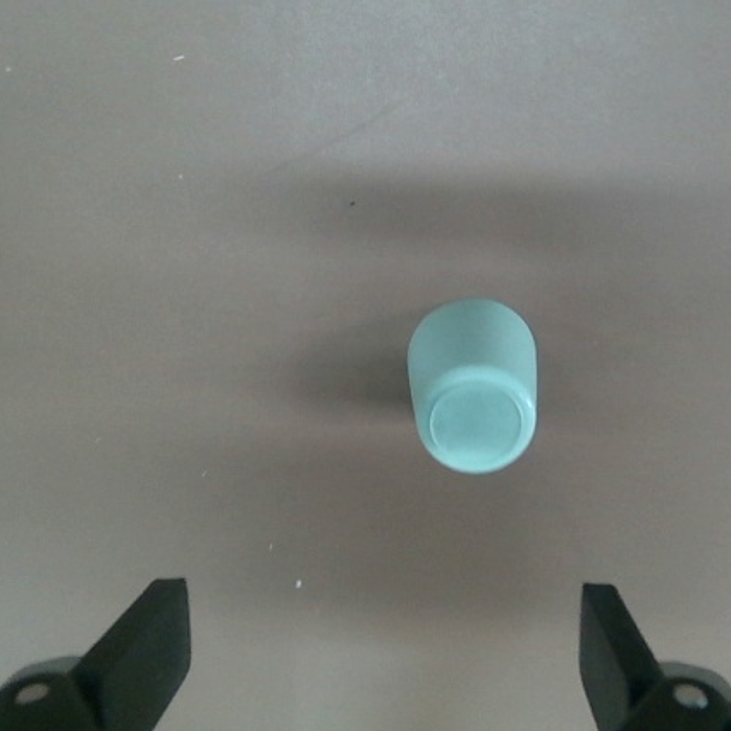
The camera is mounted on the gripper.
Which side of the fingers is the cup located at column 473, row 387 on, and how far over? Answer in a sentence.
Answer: Taken left-right from the claw, the cup located at column 473, row 387 is located 1.1 inches to the right.
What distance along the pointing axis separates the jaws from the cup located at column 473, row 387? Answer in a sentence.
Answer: Ignoring sideways offset, the cup located at column 473, row 387 is ahead of the fingertips along the gripper's axis by 5.5 inches.
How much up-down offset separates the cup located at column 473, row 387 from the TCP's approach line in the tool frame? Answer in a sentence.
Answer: In the end effector frame, the vertical misalignment between the approach axis and the cup located at column 473, row 387 is 1.2 inches up.
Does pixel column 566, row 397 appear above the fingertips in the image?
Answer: Yes.
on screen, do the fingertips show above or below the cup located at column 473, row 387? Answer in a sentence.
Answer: The fingertips appear below the cup located at column 473, row 387 in the camera image.
